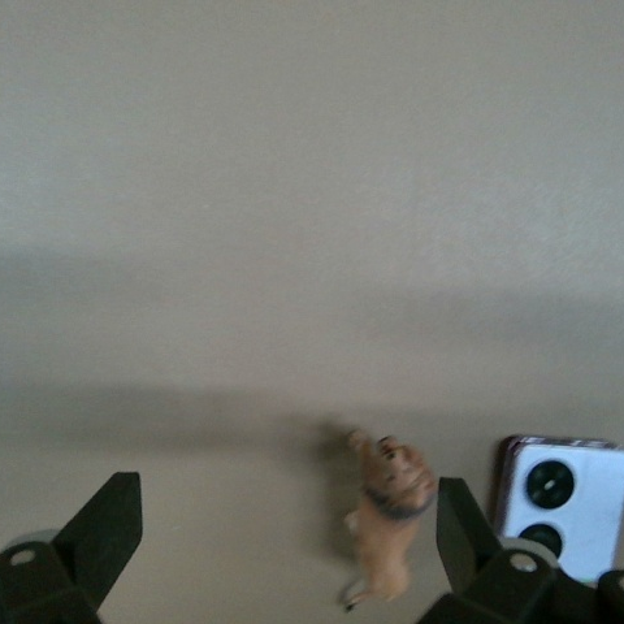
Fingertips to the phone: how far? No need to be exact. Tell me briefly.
Distance from the fingertips to the phone: 20 centimetres.
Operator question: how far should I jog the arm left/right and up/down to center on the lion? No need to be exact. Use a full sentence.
In the wrist camera view, aligning the jaws with the lion takes a move of 4 centimetres right and 5 centimetres down.
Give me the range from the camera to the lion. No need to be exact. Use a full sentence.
The depth of the lion is 24 centimetres.
